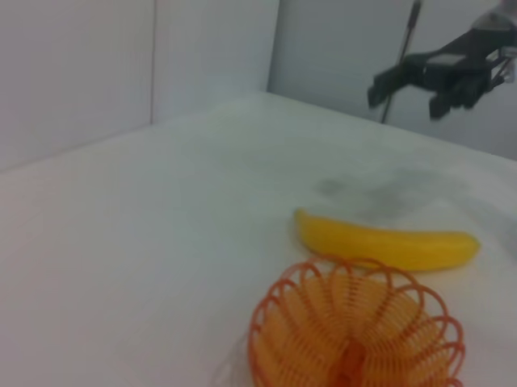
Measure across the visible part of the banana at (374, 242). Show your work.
True span ~ 17.4 cm
Opposite edges: (297, 231), (474, 257)
Apparent span = sqrt((474 - 297)**2 + (257 - 231)**2) = 179 px
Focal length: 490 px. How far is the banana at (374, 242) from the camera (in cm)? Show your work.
Distance = focal length * true span / apparent span = 490 * 17.4 / 179 = 47.6 cm
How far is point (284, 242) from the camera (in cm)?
48.0
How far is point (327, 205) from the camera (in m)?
0.566
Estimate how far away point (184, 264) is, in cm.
42.3
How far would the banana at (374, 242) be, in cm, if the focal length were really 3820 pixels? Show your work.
Distance = focal length * true span / apparent span = 3820 * 17.4 / 179 = 371.3 cm
